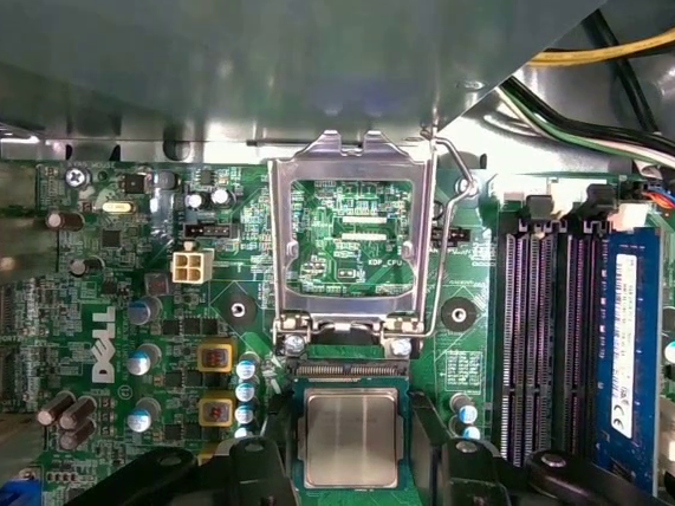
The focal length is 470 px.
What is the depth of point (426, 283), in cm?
14.8
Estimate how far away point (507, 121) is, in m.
0.167
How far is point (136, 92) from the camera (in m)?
0.103
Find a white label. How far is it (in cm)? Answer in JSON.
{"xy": [622, 400], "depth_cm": 13.9}
